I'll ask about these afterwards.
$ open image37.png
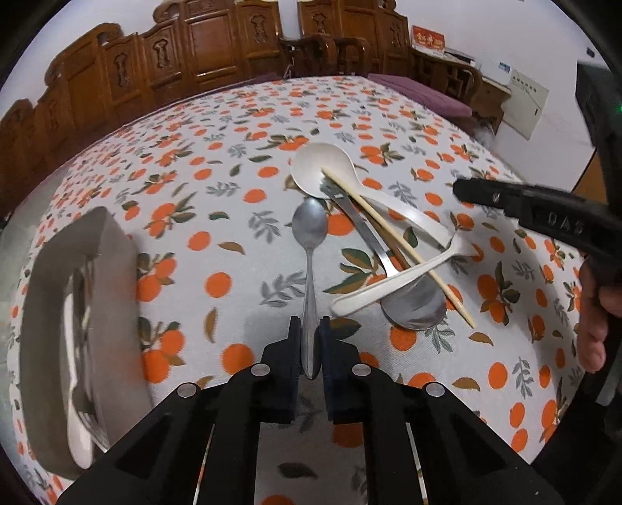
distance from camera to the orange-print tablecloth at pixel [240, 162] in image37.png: 250 mm.
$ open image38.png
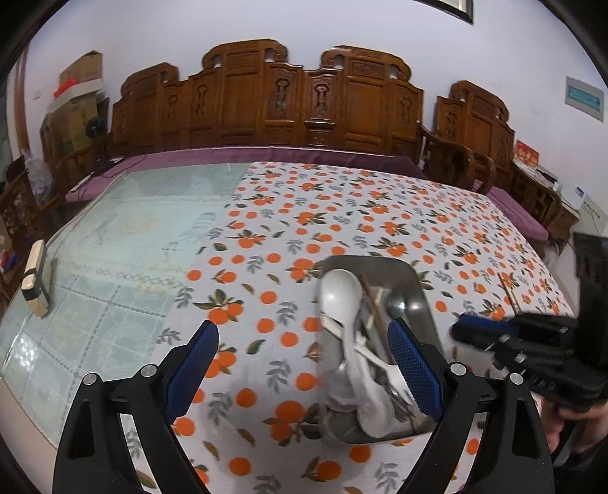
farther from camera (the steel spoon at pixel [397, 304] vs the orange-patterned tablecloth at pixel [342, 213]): The orange-patterned tablecloth.
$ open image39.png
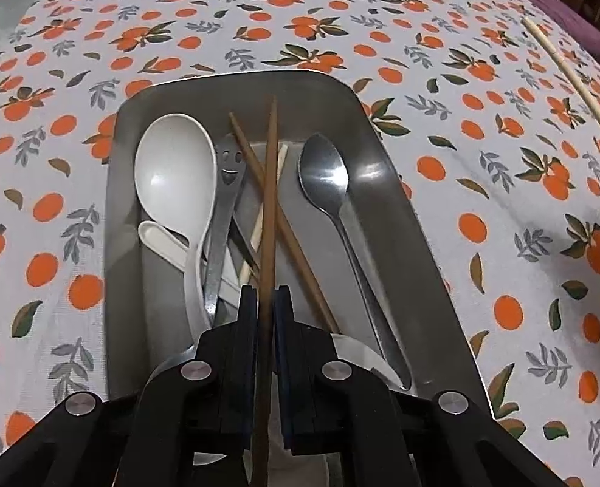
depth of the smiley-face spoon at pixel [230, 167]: 189 mm.
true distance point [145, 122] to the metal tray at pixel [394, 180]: 128 mm.
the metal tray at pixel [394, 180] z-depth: 159 mm.
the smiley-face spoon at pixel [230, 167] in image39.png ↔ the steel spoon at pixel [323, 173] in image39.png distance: 50 mm.
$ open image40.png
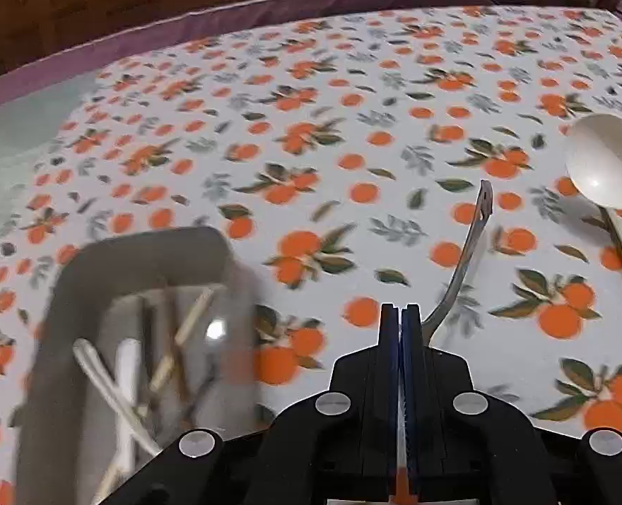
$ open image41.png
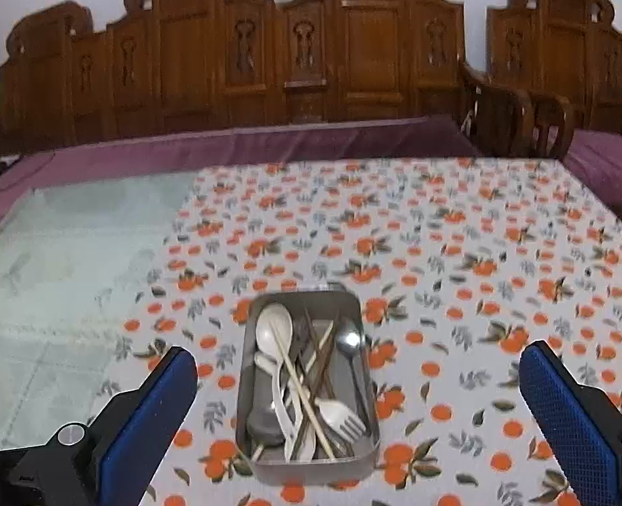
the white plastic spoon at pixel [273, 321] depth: 444 mm.
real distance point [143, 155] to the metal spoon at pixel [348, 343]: 1137 mm.
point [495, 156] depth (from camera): 1037 mm.
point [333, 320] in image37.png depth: 152 mm.
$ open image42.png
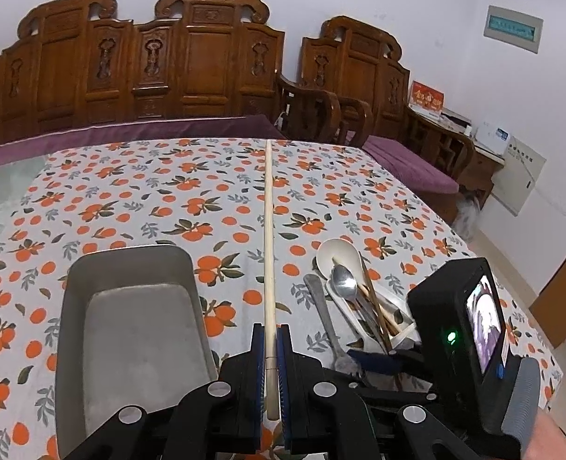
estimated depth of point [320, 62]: 1294 mm.
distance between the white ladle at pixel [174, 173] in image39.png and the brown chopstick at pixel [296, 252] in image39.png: 72 mm.
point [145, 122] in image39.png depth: 175 mm.
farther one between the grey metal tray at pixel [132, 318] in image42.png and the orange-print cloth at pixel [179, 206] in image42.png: The orange-print cloth.
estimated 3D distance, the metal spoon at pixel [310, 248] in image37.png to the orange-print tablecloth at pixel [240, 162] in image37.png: 150 mm.
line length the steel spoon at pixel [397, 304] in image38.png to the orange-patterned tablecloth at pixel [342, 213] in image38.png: 233 mm.
